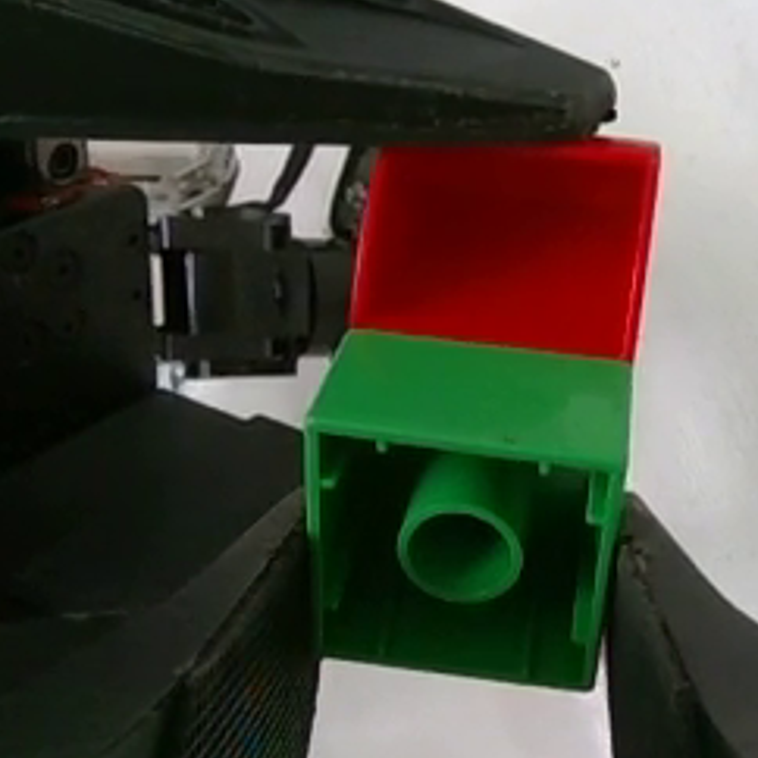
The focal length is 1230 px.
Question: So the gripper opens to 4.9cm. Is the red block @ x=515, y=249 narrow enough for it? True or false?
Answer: true

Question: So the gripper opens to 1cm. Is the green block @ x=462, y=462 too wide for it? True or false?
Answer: true

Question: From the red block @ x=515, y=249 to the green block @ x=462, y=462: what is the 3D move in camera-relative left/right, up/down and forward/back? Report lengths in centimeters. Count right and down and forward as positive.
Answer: [-0.6, +2.4, -1.1]

